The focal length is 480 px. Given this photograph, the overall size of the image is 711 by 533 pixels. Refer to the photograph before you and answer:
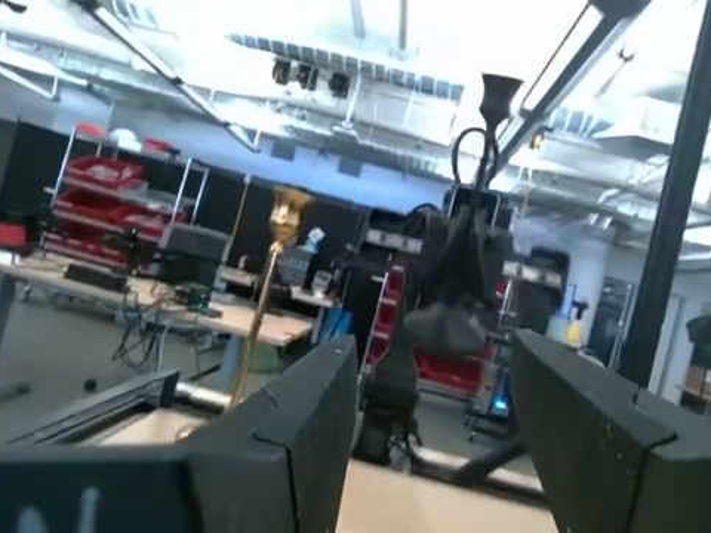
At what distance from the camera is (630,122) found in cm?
388.9

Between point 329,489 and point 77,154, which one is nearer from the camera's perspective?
point 329,489

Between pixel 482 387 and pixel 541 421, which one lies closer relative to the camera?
pixel 541 421

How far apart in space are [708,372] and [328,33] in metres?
4.957

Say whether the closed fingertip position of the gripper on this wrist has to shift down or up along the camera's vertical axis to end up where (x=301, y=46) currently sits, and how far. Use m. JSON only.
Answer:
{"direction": "up", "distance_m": 2.056}

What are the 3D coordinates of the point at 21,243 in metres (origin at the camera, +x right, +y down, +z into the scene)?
(-1.687, -0.116, 2.552)

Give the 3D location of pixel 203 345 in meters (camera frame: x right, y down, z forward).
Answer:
(-1.218, 0.642, 3.971)

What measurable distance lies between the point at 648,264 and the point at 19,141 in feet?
18.350

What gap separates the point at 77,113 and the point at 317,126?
2466 mm

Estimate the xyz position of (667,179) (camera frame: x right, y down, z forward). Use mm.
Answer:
(496, -138, 722)

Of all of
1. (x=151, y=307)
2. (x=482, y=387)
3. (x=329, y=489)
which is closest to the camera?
(x=329, y=489)

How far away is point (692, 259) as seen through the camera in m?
4.663

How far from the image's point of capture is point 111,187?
15.963ft

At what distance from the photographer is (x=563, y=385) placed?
0.249ft

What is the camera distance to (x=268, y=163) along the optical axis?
212.00 inches

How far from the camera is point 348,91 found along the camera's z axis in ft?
16.314

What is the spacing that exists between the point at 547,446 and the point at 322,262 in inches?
196.50

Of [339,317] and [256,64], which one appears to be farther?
[256,64]

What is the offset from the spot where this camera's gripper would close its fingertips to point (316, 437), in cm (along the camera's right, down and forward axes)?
(-2.5, 0.5, -3.7)

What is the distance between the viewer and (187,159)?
5154 mm

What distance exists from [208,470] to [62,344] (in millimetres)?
4391

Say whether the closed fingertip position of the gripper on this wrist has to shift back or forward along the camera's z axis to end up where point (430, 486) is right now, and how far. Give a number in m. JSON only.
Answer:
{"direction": "forward", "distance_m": 0.266}

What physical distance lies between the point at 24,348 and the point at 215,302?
1911 mm

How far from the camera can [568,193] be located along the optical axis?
477.1 cm

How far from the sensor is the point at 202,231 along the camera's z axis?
3.261m

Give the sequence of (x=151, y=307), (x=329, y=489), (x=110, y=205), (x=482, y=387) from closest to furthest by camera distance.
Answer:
(x=329, y=489)
(x=151, y=307)
(x=482, y=387)
(x=110, y=205)

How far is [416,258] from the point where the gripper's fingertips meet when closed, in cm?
29.6
